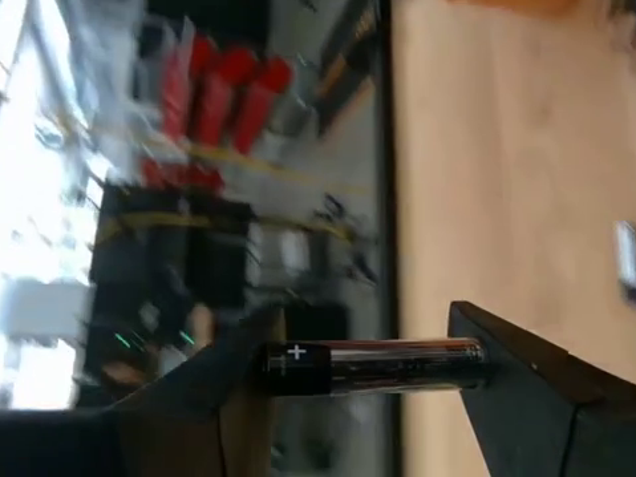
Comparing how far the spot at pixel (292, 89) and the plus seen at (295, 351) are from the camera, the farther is the spot at pixel (292, 89).
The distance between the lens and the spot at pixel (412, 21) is 1.6 ft.
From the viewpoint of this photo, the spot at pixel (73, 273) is 11.4 ft away.
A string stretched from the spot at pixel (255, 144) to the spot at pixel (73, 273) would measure 6.3 ft.
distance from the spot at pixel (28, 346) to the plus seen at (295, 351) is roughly 12.4 ft
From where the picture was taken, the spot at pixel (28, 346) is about 10.3 ft away.
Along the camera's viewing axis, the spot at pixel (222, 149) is 13.4 ft out.
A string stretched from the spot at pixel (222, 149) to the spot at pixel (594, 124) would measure 13.2 ft.
